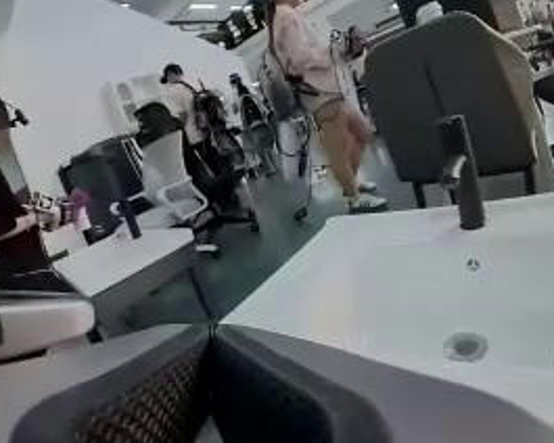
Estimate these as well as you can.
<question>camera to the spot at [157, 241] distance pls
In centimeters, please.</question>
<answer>111.9</answer>
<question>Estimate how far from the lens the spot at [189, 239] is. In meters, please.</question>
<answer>1.060</answer>
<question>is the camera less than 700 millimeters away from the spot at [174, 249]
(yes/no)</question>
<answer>No.</answer>
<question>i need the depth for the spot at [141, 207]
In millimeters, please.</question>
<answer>2167</answer>
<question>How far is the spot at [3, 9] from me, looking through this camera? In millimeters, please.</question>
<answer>1517</answer>
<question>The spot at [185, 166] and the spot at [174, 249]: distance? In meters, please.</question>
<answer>1.104</answer>
